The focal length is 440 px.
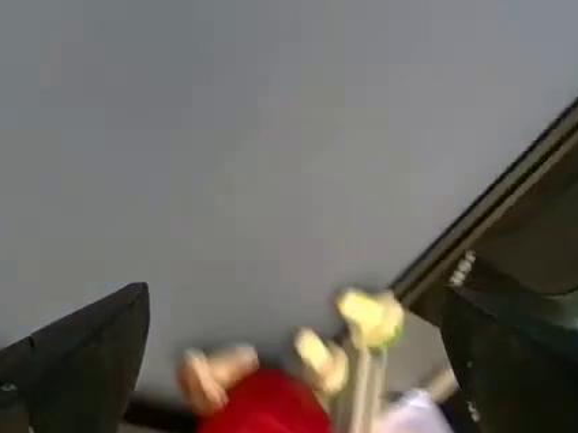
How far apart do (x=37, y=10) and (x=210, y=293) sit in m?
0.138

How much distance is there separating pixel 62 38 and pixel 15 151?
44 mm

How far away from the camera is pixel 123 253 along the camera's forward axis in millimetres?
185

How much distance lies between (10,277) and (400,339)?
0.222m

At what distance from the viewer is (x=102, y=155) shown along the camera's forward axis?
0.524 feet

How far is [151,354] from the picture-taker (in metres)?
0.221

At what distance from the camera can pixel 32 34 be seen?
0.131 m

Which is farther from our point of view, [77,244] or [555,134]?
[555,134]

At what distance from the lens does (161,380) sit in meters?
0.234

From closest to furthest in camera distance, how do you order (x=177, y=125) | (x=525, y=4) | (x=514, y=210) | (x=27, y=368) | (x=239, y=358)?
(x=27, y=368)
(x=177, y=125)
(x=525, y=4)
(x=239, y=358)
(x=514, y=210)

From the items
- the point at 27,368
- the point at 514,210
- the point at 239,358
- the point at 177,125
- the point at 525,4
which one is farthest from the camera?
the point at 514,210

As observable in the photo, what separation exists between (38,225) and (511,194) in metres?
0.229

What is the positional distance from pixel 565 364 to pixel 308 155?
0.136 meters

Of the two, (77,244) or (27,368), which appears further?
(77,244)

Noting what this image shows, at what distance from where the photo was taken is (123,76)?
14.8cm

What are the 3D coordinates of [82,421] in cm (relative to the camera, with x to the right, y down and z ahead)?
(-3.7, 3.7, 7.5)

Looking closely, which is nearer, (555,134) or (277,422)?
(277,422)

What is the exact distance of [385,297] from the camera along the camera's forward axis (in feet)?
0.800

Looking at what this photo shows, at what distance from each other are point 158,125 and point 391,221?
125 millimetres

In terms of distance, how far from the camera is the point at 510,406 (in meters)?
0.079

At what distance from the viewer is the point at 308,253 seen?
22.2 centimetres

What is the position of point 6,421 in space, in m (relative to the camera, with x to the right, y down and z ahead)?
(-0.039, 0.028, 0.056)

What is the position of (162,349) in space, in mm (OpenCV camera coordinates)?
(-66, 69, 222)
